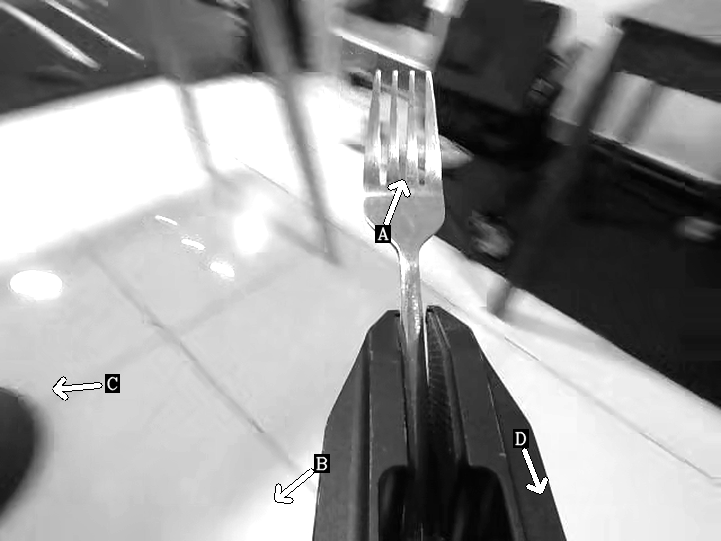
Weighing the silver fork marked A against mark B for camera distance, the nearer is the silver fork marked A.
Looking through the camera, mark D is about 66 mm away.
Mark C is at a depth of 883 mm.
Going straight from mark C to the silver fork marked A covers 1001 mm.
